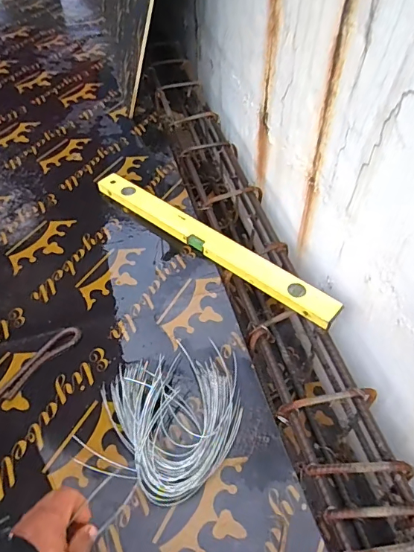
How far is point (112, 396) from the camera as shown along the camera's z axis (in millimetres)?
634

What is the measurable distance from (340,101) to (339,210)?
0.18 m

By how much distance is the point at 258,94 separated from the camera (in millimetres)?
996

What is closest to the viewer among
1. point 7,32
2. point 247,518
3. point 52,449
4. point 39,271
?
point 247,518

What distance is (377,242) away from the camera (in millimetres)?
643

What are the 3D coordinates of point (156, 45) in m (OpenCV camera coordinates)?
(-0.194, -0.892, 1.648)

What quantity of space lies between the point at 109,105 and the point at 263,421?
1010 millimetres

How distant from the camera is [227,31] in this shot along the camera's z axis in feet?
3.70

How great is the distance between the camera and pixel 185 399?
64.5 cm

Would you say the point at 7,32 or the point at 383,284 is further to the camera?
the point at 7,32

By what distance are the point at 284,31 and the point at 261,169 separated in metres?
0.33

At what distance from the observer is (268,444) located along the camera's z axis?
0.59 metres

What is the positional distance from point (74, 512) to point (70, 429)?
0.19 metres

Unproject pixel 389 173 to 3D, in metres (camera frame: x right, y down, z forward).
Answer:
(0.248, -0.139, 0.582)

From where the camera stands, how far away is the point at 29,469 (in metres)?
0.57

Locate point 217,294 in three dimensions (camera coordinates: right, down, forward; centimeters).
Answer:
(1.8, 3.3, 76.8)

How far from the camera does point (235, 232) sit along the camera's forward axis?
1.24m

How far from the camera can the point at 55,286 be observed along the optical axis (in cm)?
77.8

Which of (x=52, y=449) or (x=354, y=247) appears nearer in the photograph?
(x=52, y=449)

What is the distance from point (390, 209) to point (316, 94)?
0.863 feet

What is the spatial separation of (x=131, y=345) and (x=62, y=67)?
3.707ft

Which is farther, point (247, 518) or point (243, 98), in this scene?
point (243, 98)

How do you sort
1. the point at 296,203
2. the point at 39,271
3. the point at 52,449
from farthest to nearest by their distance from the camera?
the point at 296,203 → the point at 39,271 → the point at 52,449
